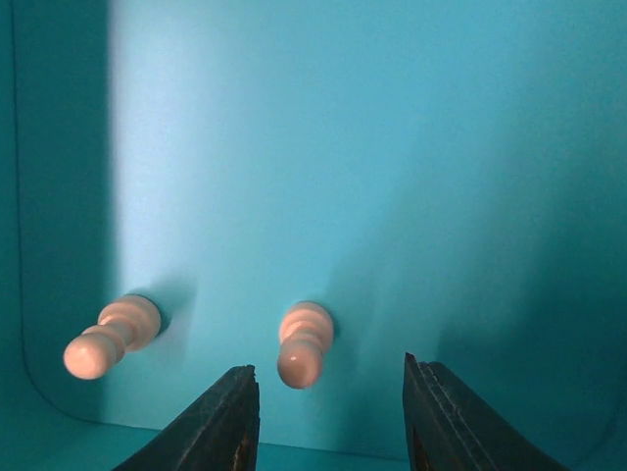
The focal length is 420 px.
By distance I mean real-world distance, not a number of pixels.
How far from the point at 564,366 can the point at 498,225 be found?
4.9cm

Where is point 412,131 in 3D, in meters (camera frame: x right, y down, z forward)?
(0.027, -0.028, 0.114)

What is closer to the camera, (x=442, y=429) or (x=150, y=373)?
(x=442, y=429)

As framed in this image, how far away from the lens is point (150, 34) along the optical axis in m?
0.11

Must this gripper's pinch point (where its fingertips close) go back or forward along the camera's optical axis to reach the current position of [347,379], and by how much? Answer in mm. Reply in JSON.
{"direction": "forward", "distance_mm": 34}

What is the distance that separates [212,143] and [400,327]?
0.08m

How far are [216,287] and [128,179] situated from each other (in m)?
0.04

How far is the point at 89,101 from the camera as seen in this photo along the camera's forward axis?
118mm

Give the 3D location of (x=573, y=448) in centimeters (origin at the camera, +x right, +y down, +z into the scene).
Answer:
(8.3, 6.8, 12.9)

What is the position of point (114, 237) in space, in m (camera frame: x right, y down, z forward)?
(-0.058, 0.001, 0.125)

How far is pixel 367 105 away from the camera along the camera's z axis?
0.373 ft

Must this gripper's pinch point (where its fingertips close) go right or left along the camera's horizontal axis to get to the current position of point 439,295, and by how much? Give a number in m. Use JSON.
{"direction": "right", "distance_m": 0.031}

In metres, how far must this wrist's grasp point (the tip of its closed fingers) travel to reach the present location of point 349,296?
0.03

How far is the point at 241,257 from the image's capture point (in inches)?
4.87

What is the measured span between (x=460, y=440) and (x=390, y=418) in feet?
0.24

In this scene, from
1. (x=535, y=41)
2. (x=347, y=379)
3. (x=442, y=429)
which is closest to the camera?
(x=442, y=429)

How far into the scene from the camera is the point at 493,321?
0.12 m

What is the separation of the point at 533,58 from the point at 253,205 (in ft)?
0.28

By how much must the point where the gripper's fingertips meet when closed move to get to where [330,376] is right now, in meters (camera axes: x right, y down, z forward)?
(-0.001, 0.009, 0.034)

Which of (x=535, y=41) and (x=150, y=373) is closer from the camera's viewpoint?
(x=535, y=41)

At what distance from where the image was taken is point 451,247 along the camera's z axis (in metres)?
0.12

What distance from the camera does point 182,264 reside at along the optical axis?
0.12 m

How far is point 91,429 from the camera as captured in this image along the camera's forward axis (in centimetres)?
13.4

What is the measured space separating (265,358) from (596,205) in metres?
0.11

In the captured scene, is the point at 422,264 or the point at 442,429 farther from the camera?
the point at 422,264

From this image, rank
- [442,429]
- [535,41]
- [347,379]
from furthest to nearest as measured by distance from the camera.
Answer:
[347,379] > [535,41] > [442,429]

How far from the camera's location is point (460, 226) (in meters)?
0.12
